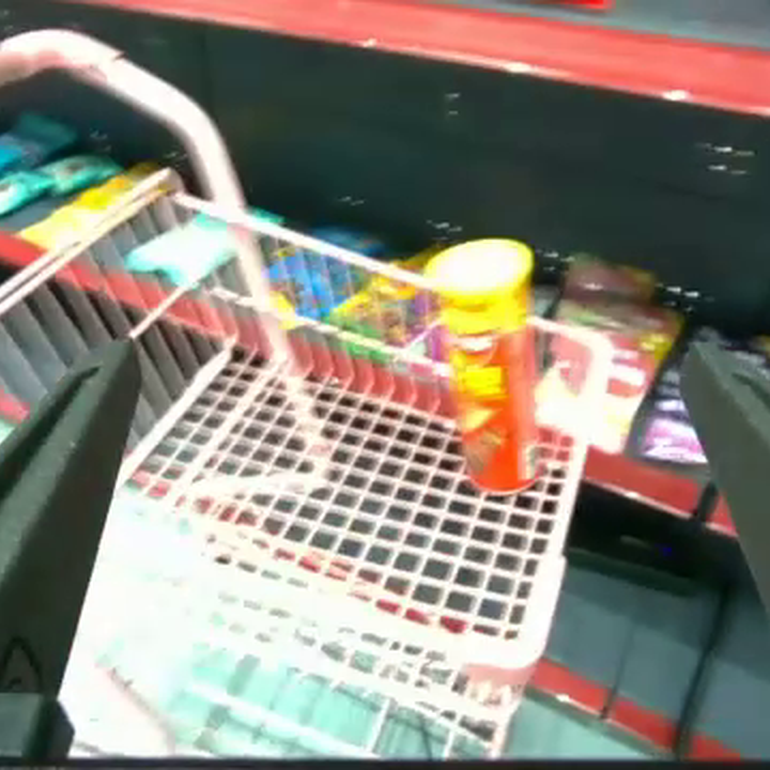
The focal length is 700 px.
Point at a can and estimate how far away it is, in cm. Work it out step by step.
Position in the image: (480, 268)
Edges: (451, 368), (535, 365)
Size in the image = √((535 - 451)² + (368 - 365)²) = 84 px
Real size ≈ 6.1 cm
Distance = focal length × real size / size in the image = 700 × 6.1 / 84 = 50.8 cm
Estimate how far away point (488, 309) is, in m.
0.479
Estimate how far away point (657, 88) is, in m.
0.509
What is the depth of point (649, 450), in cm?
74.3
